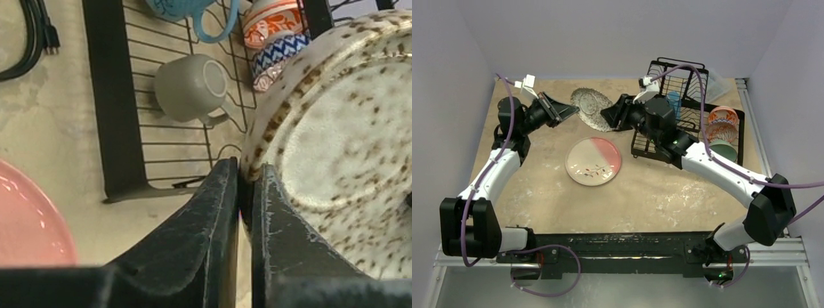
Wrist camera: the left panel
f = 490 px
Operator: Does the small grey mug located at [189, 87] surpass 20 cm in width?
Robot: no
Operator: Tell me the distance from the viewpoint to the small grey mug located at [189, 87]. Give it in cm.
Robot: 48.6 cm
